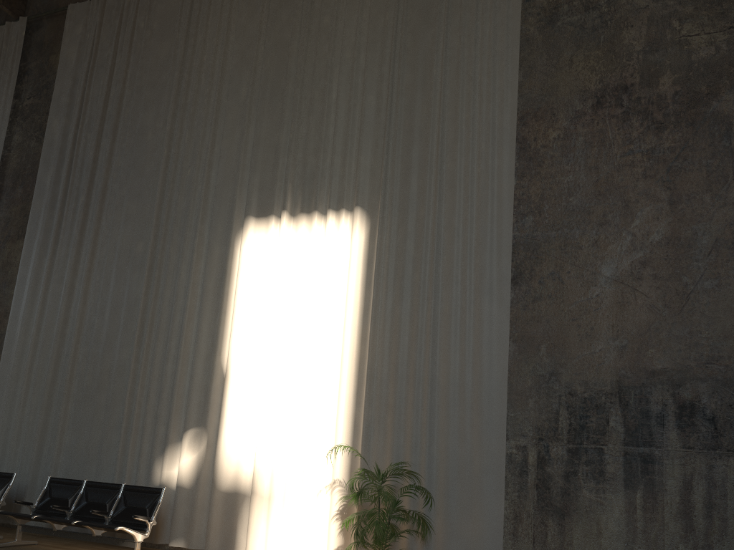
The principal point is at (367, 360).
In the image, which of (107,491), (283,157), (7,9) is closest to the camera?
(107,491)

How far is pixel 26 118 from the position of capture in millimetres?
10905

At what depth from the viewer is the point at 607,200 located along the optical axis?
695 cm

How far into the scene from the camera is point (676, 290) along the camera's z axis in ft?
21.3

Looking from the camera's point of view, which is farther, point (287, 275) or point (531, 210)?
point (287, 275)

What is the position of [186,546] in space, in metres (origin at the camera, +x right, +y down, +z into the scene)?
(-2.26, 2.33, 7.86)

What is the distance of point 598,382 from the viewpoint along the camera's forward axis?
6.61 meters

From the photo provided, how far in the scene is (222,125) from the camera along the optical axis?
9083mm

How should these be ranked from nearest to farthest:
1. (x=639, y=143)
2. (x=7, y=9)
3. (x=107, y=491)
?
(x=639, y=143) → (x=107, y=491) → (x=7, y=9)

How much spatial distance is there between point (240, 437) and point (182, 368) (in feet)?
4.40

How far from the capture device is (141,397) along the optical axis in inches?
337

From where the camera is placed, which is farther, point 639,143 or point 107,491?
point 107,491

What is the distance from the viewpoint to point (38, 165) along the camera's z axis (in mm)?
10546

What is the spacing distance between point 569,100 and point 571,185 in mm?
1071

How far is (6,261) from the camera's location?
34.0 feet

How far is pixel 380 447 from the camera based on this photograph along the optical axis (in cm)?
719

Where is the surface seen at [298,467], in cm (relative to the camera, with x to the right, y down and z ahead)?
(-82, 128, 754)

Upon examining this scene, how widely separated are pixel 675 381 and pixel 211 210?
631 centimetres

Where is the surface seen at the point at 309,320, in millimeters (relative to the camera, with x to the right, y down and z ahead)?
(-719, -495, 7854)

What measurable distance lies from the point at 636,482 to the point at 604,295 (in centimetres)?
198

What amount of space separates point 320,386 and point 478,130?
3.60m

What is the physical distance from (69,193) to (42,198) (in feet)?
2.01

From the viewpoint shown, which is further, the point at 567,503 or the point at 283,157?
the point at 283,157
